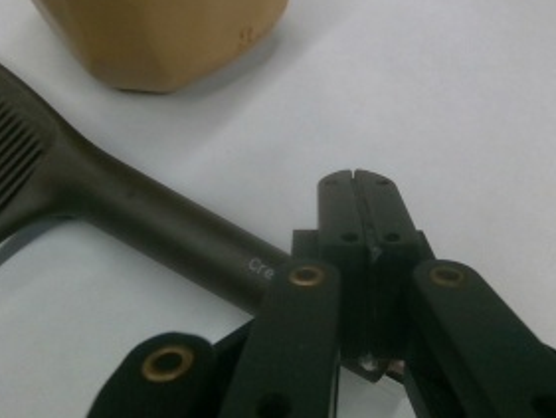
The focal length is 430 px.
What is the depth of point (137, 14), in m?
0.11
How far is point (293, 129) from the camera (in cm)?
15.4
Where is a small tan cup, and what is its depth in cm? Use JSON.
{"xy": [157, 8], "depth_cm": 11.2}
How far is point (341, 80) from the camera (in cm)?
16.9
